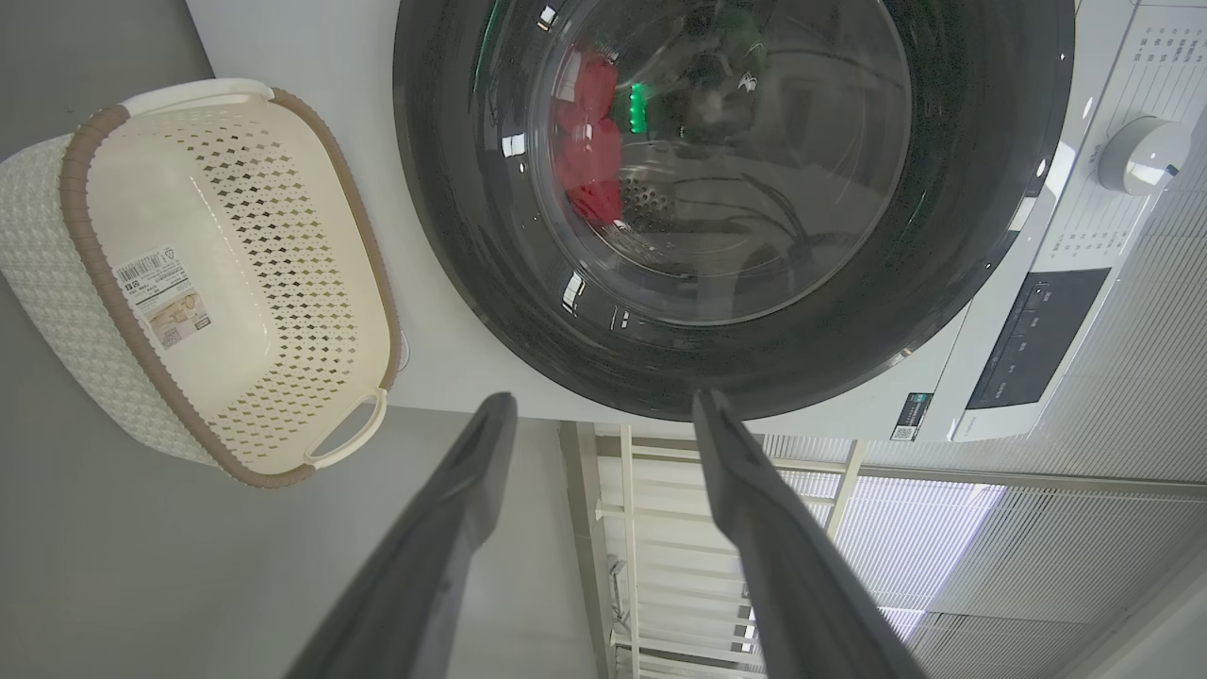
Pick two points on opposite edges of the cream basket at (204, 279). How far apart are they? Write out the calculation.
Physical size ≈ 28.3 cm
Opposite edges: (117, 106), (305, 477)
Size in pixels = sqrt((305 - 117)^2 + (477 - 106)^2) = 416 px
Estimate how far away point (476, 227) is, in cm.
40.1
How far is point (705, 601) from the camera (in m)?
2.10
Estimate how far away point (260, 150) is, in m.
0.41
